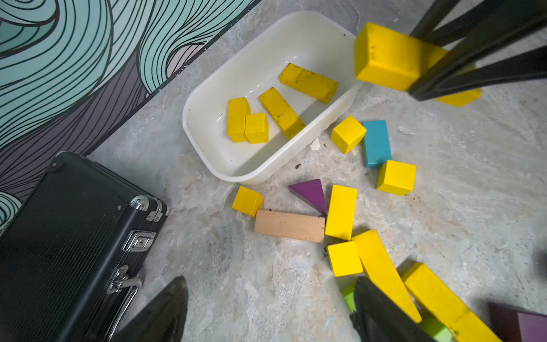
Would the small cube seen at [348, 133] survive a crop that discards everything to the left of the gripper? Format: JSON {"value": "yes"}
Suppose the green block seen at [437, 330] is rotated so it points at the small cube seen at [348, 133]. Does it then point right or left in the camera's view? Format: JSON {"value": "left"}
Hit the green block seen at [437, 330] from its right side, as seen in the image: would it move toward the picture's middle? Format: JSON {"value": "yes"}
